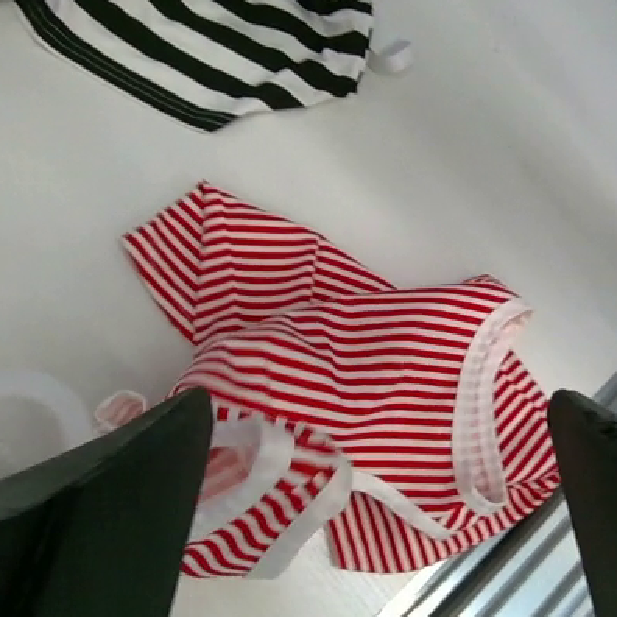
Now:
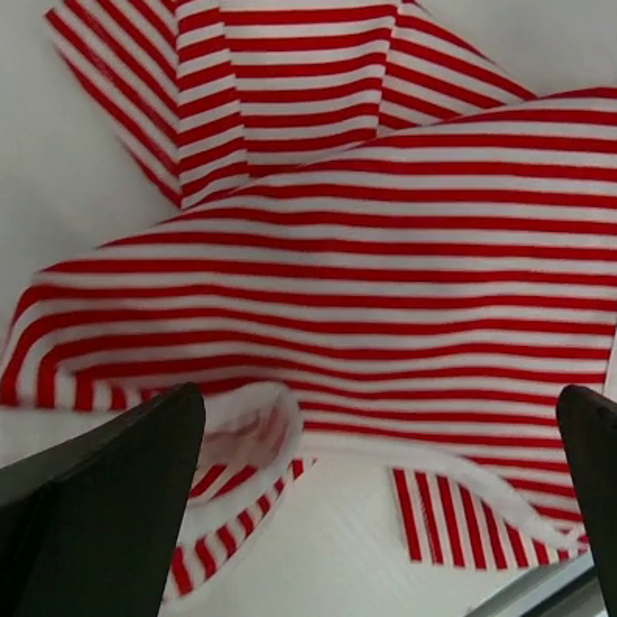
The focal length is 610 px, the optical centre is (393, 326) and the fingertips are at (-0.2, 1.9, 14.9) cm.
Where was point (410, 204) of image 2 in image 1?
[337, 340]
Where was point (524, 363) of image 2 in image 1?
[411, 424]
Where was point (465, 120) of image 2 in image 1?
[360, 299]
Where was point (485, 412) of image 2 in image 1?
[391, 454]
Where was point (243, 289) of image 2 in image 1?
[253, 384]
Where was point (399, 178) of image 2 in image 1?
[330, 326]
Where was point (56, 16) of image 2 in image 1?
[131, 235]
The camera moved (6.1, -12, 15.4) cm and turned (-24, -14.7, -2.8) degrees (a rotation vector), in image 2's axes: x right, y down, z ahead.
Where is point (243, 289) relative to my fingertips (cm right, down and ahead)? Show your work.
Match in image 1: (253, 384)
Lens distortion: small
With the camera's turn undone = (253, 384) rotated by (24, 14.7, 2.8) degrees = (415, 118)
Shift in x = 415 - 243 = 172 px
Pixels from centre = 415 - 393 = 22 px
Depth = (focal length * move right - pixels from centre * move ahead) / shift = (610 * 6.1 - 22 * 15.4) / 172 = (3721 - 338.8) / 172 = 3382.2 / 172 = 19.7 cm
Right of the camera = (x - centre x) * depth / focal length = (243 - 393) * 19.7 / 610 = -4.8 cm
Down from the camera = (y - centre y) * depth / focal length = (289 - 326) * 19.7 / 610 = -1.2 cm
Offset = (right, down, depth) - fingertips = (-4.8, -1.2, 19.7) - (-0.2, 1.9, 14.9) = (-4.6, -3.1, 4.8) cm
Would the fingertips close on that exact spot? no
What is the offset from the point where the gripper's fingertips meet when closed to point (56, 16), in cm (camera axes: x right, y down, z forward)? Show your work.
Match in image 1: (131, 235)
Lens distortion: small
With the camera's turn undone = (131, 235) rotated by (24, 14.7, 2.8) degrees = (287, -54)
Shift in x = 287 - 56 = 231 px
Pixels from centre = 287 - 393 = -106 px
Depth = (focal length * move right - pixels from centre * move ahead) / shift = (610 * 6.1 - (-106) * 15.4) / 231 = (3721 - (-1632.4)) / 231 = 5353.4 / 231 = 23.2 cm
Right of the camera ~ -13.0 cm
Down from the camera ~ -12.0 cm
Offset = (right, down, depth) - fingertips = (-13.0, -12.0, 23.2) - (-0.2, 1.9, 14.9) = (-12.8, -13.9, 8.3) cm
Would the fingertips close on that exact spot? no
